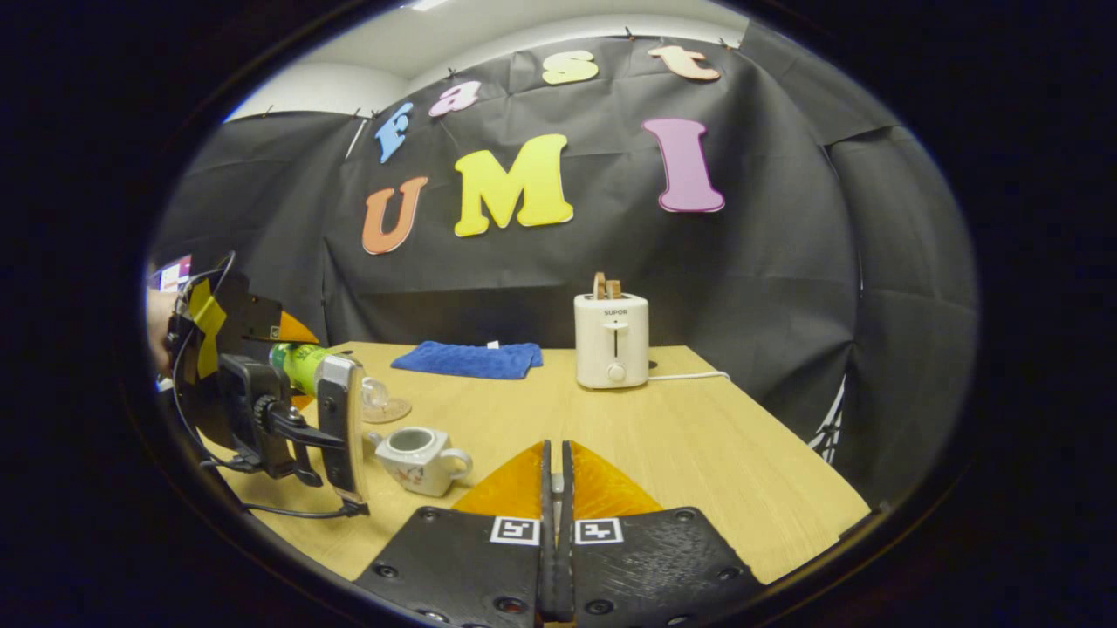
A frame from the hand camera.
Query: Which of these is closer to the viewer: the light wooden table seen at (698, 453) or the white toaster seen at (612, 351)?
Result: the light wooden table
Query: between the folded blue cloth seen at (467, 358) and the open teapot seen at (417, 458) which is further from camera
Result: the folded blue cloth
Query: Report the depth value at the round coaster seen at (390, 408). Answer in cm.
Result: 39.3 cm
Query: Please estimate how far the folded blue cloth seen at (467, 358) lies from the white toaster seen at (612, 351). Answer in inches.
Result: 13.7 in
